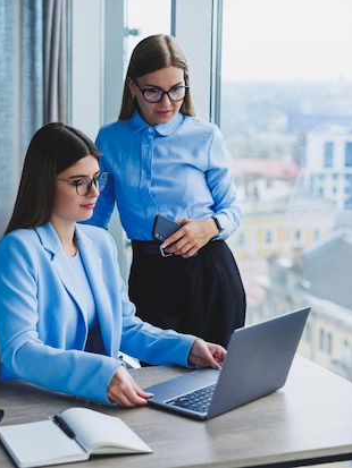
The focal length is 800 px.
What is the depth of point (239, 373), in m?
1.67
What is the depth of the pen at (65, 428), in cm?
154.4
